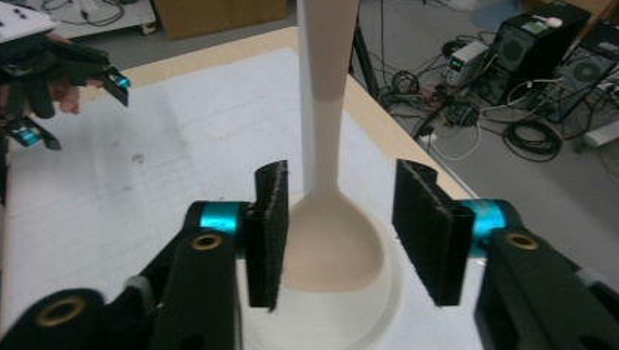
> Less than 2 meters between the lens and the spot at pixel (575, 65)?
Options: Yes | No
Yes
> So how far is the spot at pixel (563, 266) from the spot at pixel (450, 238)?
0.02 meters.
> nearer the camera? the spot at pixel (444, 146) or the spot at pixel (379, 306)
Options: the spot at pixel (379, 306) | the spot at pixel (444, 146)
the spot at pixel (379, 306)
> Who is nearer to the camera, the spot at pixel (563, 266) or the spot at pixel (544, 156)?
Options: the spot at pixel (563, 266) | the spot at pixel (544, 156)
the spot at pixel (563, 266)
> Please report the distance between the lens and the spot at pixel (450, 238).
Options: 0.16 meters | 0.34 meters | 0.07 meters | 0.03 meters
0.07 meters
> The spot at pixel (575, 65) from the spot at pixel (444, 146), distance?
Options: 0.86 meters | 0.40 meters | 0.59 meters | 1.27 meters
0.59 meters
